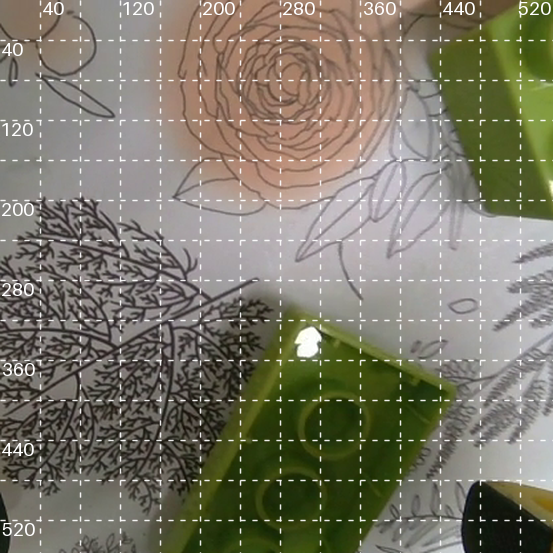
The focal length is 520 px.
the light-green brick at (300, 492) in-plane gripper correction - Right: 12 mm, up: 1 mm.
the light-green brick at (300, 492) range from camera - 96 mm.
